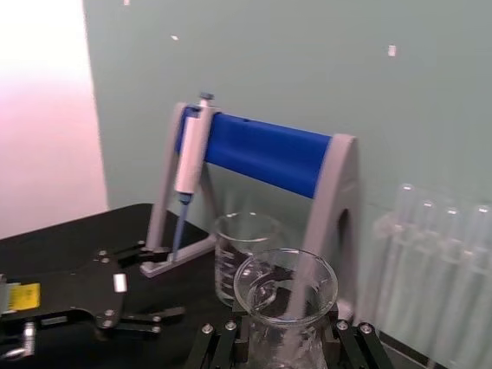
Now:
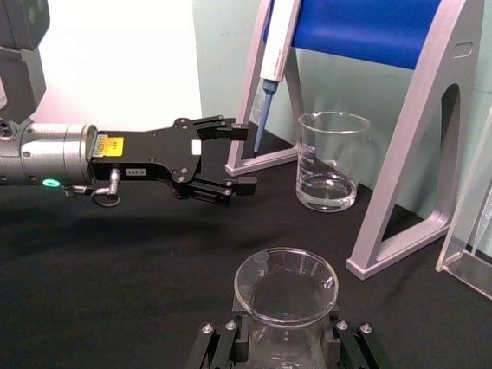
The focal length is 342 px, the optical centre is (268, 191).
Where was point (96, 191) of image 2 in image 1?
[7, 354]
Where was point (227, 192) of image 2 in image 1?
[156, 329]
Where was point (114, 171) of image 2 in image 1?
[29, 325]
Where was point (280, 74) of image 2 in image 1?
[195, 186]
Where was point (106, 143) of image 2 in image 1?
[19, 293]
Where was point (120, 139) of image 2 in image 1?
[36, 286]
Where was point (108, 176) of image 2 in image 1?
[21, 331]
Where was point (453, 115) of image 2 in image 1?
[347, 228]
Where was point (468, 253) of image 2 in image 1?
hidden
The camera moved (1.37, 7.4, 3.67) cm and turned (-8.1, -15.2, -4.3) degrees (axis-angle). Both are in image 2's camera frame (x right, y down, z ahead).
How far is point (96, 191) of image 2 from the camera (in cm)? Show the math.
In image 1: (7, 354)
Lens distortion: small
Corrected for the turn = (7, 354) rotated by (8.1, 15.2, 4.3) degrees = (130, 267)
Parallax in y = 267 − 191 = 76 px
Pixels from centre = 267 − 191 = 76 px
Depth = (focal length × move down − pixels from centre × move ahead) / parallax = (342 × 7.4 − 76 × 3.67) / 76 = (2530.8 − 278.92) / 76 = 2251.88 / 76 = 29.6 cm
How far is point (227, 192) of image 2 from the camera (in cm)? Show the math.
In image 1: (156, 329)
Lens distortion: small
Corrected for the turn = (156, 329) rotated by (8.1, 15.2, 4.3) degrees = (246, 265)
Parallax in y = 265 − 192 = 73 px
Pixels from centre = 265 − 191 = 74 px
Depth = (focal length × move down − pixels from centre × move ahead) / parallax = (342 × 7.4 − 74 × 3.67) / 73 = (2530.8 − 271.58) / 73 = 2259.22 / 73 = 30.9 cm
